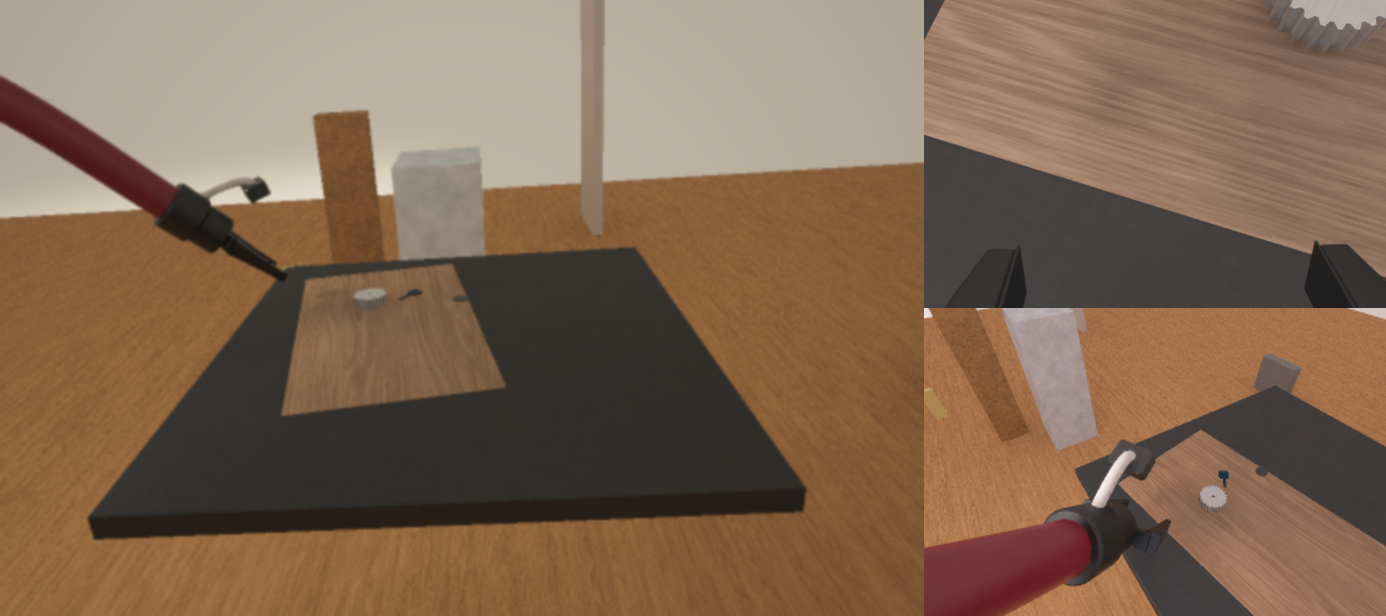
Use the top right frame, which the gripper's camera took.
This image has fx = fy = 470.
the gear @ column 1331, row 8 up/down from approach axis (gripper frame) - 4.3 cm up
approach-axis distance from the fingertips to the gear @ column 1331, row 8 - 10.2 cm
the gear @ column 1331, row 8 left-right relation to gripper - right
